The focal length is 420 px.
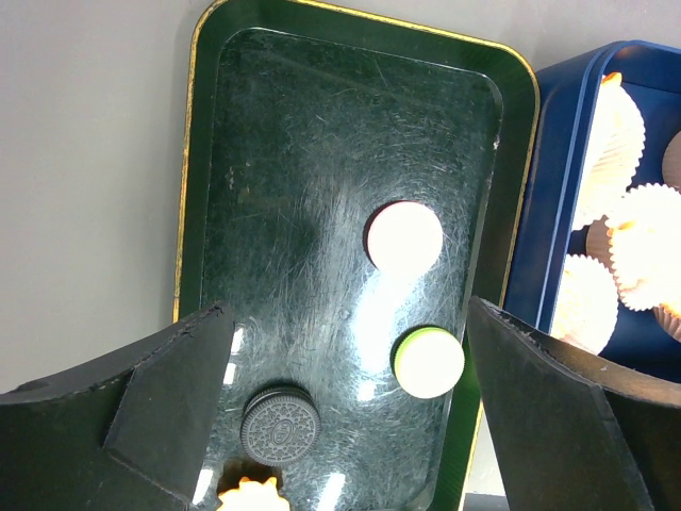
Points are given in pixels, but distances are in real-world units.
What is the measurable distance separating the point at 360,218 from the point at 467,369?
12.0 cm

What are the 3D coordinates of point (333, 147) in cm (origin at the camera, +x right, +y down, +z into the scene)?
(-0.7, -6.0, 22.9)

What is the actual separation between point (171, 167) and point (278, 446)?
167 mm

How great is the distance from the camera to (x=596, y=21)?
0.820ft

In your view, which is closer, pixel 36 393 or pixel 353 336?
pixel 36 393

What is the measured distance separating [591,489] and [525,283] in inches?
6.65

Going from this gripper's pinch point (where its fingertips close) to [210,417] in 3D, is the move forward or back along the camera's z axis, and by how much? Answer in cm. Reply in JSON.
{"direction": "back", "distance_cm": 2.4}

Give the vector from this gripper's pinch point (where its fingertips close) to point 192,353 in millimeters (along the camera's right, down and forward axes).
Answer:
(-43, 7, -37)

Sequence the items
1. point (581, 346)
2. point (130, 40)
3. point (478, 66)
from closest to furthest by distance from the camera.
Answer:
point (130, 40), point (478, 66), point (581, 346)

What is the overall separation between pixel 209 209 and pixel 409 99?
12.6 centimetres

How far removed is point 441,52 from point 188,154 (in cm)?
14.4

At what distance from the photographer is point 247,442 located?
0.773 ft

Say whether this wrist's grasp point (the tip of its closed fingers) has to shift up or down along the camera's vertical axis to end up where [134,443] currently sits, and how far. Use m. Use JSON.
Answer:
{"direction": "down", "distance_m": 0.019}

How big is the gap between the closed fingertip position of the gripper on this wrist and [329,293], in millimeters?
94

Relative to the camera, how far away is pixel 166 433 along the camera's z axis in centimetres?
9.7

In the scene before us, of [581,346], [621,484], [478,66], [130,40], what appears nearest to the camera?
[621,484]

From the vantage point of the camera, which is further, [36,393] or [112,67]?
[112,67]

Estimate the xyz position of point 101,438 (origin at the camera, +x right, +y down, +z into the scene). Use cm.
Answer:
(-4.3, 3.2, 7.3)

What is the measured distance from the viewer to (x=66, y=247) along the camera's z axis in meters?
0.21

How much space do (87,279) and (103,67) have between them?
0.11m

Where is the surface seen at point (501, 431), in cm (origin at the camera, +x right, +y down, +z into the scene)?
(4.3, 4.9, 11.5)

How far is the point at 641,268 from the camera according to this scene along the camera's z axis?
267 mm

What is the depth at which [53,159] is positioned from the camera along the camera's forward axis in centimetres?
20.3

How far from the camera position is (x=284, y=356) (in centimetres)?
24.4

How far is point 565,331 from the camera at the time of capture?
0.26 m

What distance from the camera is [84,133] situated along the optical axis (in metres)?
0.20

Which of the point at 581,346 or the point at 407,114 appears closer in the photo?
the point at 407,114
